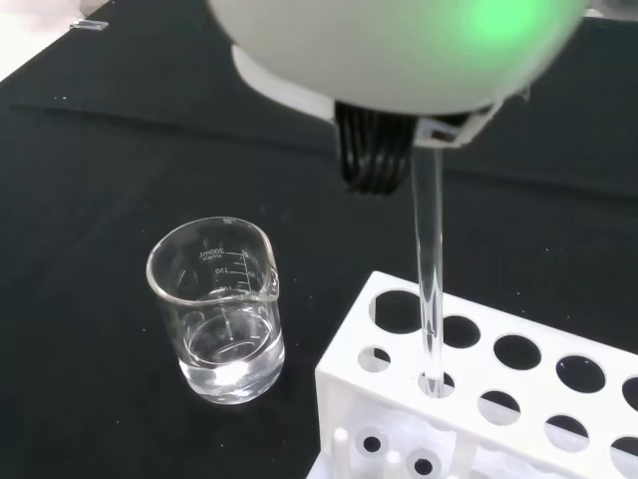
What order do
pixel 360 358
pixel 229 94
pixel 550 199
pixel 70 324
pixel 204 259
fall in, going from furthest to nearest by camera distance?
pixel 229 94 > pixel 550 199 > pixel 70 324 > pixel 204 259 > pixel 360 358

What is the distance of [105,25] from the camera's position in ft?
2.533

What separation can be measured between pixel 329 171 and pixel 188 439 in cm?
26.7

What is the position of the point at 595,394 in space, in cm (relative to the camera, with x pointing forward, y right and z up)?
(27.2, 12.1, -6.8)

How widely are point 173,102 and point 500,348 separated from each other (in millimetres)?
454

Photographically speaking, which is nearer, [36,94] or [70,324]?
[70,324]

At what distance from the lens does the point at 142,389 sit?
38.7 centimetres

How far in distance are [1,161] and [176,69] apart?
21.1cm

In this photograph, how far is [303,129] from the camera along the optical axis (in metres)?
0.588

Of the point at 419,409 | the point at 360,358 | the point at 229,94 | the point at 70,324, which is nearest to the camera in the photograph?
the point at 419,409

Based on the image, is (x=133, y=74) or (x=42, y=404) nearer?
(x=42, y=404)

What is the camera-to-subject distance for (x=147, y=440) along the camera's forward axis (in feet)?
1.186

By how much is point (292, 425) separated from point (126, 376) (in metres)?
0.115

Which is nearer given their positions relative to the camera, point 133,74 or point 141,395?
point 141,395

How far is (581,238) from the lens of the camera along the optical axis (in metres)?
0.465

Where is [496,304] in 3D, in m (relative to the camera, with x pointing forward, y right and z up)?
(0.423, 0.121, -0.045)

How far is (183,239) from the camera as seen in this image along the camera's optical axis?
35.1 cm

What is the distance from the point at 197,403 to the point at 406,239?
19.9cm

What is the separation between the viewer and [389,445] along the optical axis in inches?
13.74

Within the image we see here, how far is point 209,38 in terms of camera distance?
2.403 ft

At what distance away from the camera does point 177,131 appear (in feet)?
1.949

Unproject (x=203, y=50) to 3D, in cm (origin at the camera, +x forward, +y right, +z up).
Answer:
(71.2, -13.7, 22.1)

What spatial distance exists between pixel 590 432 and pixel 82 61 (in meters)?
0.659
